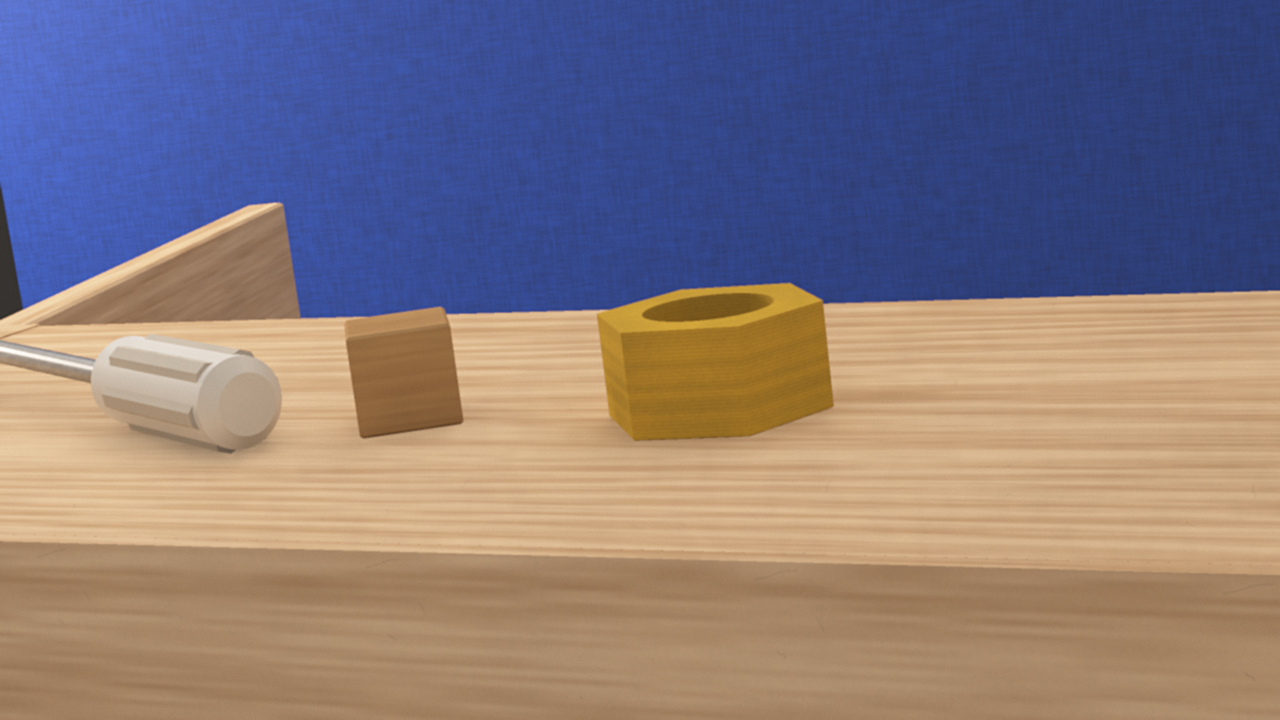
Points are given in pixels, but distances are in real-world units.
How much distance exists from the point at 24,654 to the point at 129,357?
0.259 feet

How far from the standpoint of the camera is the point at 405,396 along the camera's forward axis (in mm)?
440

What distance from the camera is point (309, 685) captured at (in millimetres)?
374

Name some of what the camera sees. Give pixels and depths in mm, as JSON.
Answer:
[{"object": "screwdriver", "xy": [171, 388], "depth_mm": 443}]

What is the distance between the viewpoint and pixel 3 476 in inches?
17.57

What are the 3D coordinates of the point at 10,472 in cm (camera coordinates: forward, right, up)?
(44.9, -12.5, -2.2)

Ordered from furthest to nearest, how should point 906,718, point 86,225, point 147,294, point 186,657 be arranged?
point 86,225 > point 147,294 > point 186,657 > point 906,718

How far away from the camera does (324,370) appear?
0.51 m

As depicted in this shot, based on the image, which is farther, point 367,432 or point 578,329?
point 578,329

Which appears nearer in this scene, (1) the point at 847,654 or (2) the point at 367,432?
(1) the point at 847,654

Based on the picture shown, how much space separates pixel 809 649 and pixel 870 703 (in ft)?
0.04

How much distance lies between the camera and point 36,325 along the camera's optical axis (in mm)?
622

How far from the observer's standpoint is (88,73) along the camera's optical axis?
1.23m

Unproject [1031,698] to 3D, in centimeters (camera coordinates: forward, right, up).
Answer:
(31.8, 5.5, -4.8)

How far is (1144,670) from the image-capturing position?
0.31 meters

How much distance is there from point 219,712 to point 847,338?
163mm

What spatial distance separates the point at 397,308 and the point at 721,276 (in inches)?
7.13

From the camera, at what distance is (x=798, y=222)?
1130mm
